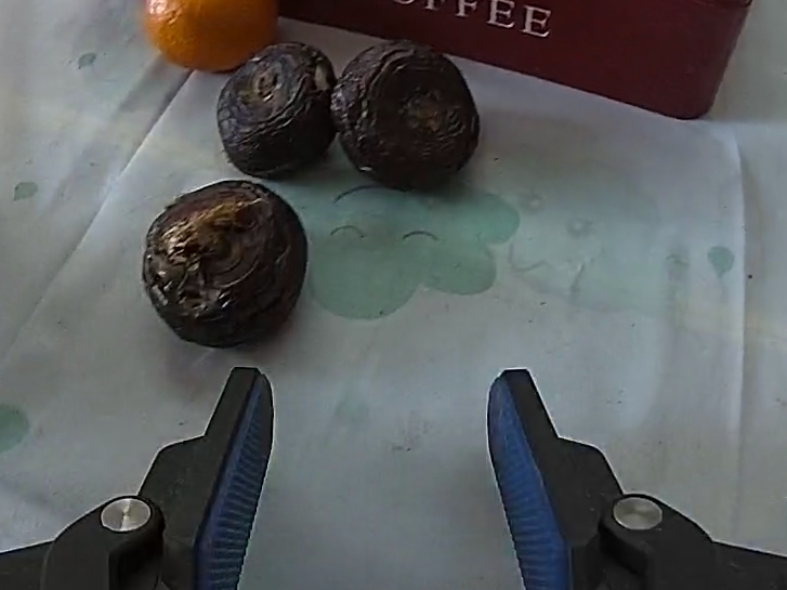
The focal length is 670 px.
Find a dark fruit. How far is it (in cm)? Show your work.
Pixel: (228, 251)
Edge pixels: (224, 182), (224, 346)
Size in pixels = 346 - 182 = 164 px
Physical size: about 3.6 cm
Depth = focal length * physical size / size in pixels = 670 * 3.6 / 164 = 14.7 cm
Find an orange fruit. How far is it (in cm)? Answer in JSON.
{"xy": [210, 12], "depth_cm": 18.4}
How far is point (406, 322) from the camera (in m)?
0.150
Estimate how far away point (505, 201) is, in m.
0.170
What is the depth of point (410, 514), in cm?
12.4
